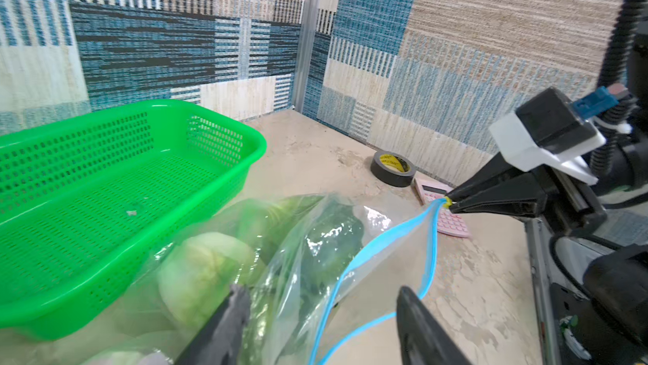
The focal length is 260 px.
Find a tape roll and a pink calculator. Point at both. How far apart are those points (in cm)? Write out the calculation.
Tape roll: pixel (395, 178), depth ≈ 60.4 cm
Pink calculator: pixel (431, 189), depth ≈ 60.9 cm
Gap across the image ≈ 9.1 cm
Depth gap = 60.9 - 60.4 = 0.5 cm
Total distance = √(gap across the image² + depth gap²) = √(9.1² + 0.5²) = 9.1 cm
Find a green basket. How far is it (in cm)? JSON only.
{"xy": [83, 189], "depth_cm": 39.4}
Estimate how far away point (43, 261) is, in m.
0.300
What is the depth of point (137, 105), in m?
0.468
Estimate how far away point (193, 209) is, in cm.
31.4
